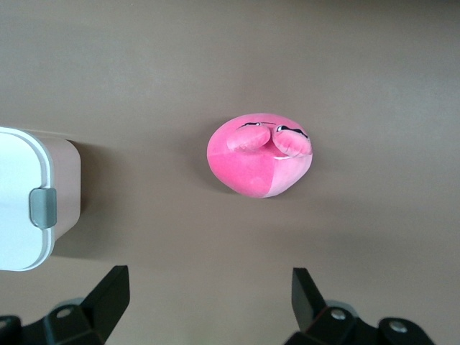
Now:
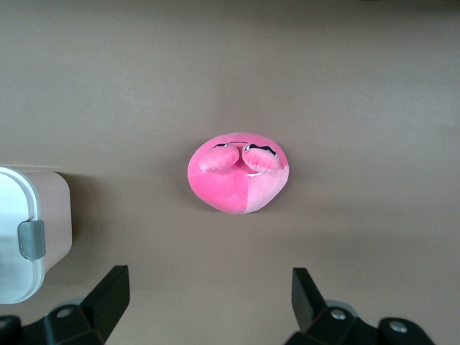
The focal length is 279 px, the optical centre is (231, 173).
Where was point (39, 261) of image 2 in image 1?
[49, 231]
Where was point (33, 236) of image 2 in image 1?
[45, 204]
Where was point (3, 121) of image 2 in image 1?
[13, 81]
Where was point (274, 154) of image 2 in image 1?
[307, 138]
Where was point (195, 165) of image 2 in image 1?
[219, 143]
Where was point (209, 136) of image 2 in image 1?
[231, 114]
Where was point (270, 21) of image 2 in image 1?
out of view
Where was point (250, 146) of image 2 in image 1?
[282, 128]
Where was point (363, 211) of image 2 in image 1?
[380, 205]
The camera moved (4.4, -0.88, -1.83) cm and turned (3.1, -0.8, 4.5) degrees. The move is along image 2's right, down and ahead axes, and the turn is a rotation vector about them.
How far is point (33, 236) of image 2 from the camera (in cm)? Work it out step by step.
Same point in image 1: (45, 204)
Lens distortion: small
With the camera's turn undone = (45, 204) rotated by (-3.1, 0.8, -4.5) degrees = (53, 233)
Disparity in x = 53 - 33 = 20 px
Pixels from centre = 53 - 231 = -178 px
Depth = (focal length * move right - pixels from centre * move ahead) / disparity = (279 * 4.4 - (-178) * (-1.83)) / 20 = (1227.6 - 325.74) / 20 = 901.86 / 20 = 45.1 cm
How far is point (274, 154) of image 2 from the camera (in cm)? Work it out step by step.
Same point in image 1: (307, 138)
Lens distortion: small
With the camera's turn undone = (307, 138) rotated by (-3.1, 0.8, -4.5) degrees = (308, 147)
Disparity in x = 308 - 274 = 34 px
Pixels from centre = 308 - 231 = 77 px
Depth = (focal length * move right - pixels from centre * move ahead) / disparity = (279 * 4.4 - 77 * (-1.83)) / 34 = (1227.6 - (-140.91)) / 34 = 1368.51 / 34 = 40.3 cm
